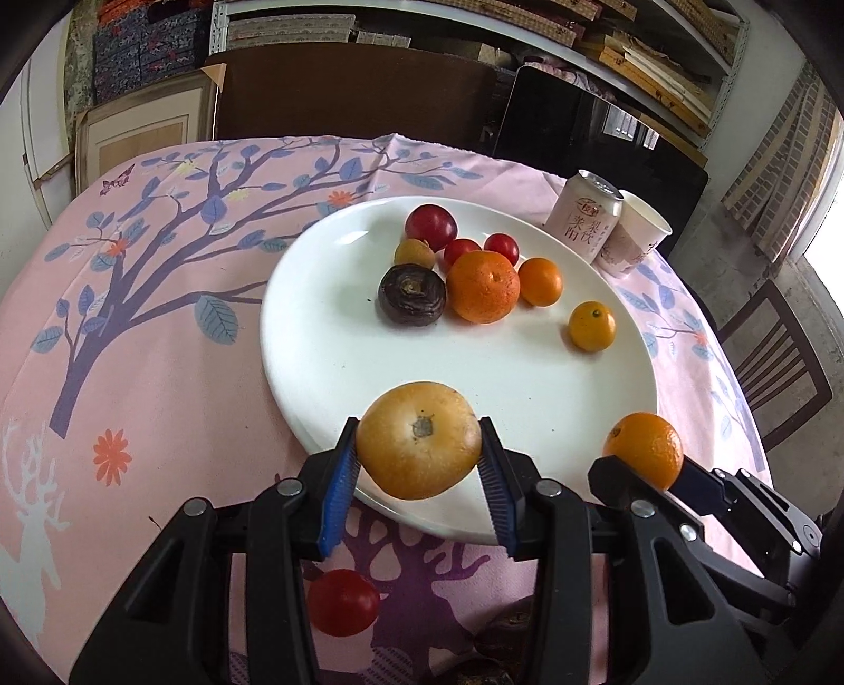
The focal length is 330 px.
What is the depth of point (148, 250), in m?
0.20
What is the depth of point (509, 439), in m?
0.17
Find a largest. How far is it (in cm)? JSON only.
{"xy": [483, 286], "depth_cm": 18.5}
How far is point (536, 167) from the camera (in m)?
0.87
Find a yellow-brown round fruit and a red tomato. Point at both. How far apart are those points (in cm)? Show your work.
Yellow-brown round fruit: at (419, 440), depth ≈ 9.8 cm
Red tomato: at (342, 602), depth ≈ 9.1 cm
Gap in the image plane ≈ 7.2 cm
Depth gap = 9.8 - 9.1 = 0.7 cm
Straight-line distance = √(gap in the image plane² + depth gap²) = √(7.2² + 0.7²) = 7.2 cm
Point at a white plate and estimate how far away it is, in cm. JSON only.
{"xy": [316, 369], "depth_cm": 16.3}
